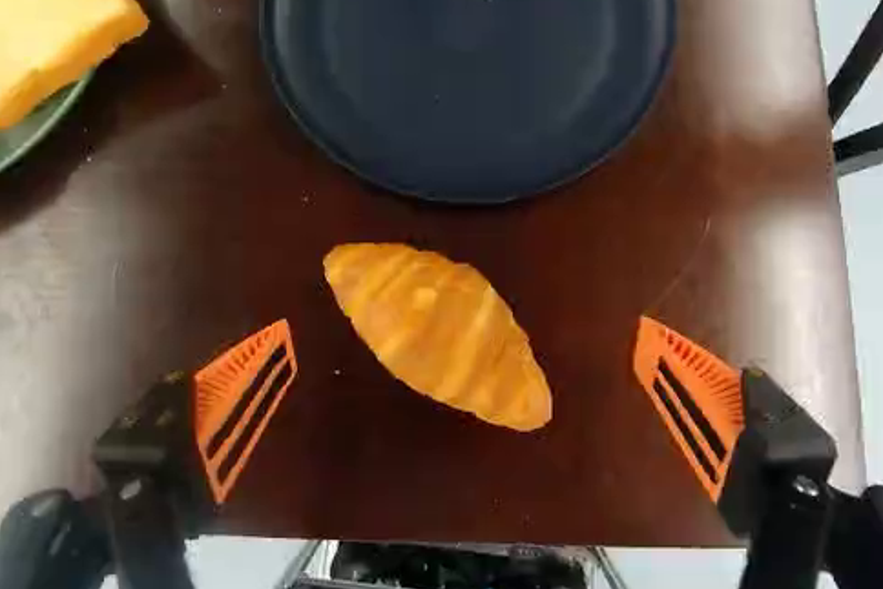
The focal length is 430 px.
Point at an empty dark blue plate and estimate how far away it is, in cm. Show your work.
Position in the image: (467, 15)
Endpoints: (259, 20), (674, 20)
Apparent span = 674 - 259 = 415 px
True span ~ 26.3 cm
Distance from the camera = focal length * true span / apparent span = 430 * 26.3 / 415 = 27.3 cm
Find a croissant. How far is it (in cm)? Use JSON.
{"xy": [440, 334], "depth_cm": 21.2}
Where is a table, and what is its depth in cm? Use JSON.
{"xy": [228, 261], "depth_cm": 26.3}
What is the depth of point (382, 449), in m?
0.244
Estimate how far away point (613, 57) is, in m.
0.280
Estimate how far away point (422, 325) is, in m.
0.212
